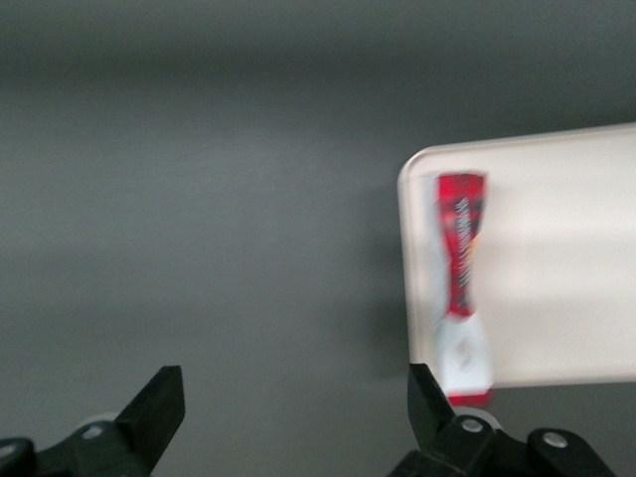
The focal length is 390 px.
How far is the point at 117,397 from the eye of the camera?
0.495 metres

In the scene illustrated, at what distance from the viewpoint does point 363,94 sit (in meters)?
0.410

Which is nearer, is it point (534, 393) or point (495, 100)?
point (495, 100)

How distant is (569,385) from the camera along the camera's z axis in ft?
1.435

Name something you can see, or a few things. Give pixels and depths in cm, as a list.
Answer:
- tray (566,258): 41.5 cm
- box (459,269): 31.9 cm

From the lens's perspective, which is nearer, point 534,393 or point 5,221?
point 534,393

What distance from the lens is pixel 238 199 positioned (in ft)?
1.444

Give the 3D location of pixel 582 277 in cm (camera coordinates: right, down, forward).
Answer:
(28.5, 3.7, 41.6)

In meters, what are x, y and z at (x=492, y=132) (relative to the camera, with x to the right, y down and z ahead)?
(0.180, -0.117, 0.403)

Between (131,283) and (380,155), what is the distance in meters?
0.333

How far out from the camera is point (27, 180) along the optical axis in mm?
461

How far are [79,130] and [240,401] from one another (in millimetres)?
377

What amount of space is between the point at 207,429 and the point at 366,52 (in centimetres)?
48.8

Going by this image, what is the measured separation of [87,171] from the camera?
45.2cm

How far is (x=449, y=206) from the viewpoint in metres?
0.314

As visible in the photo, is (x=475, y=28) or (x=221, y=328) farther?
(x=221, y=328)

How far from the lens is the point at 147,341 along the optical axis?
47.9cm

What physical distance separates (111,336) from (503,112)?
1.726ft
